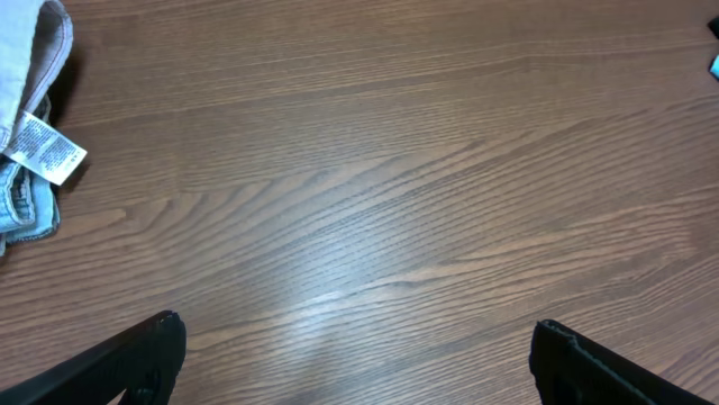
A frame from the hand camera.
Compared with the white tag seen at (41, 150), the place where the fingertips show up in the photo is lower.
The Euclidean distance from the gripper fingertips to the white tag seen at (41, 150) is 12.7 in.
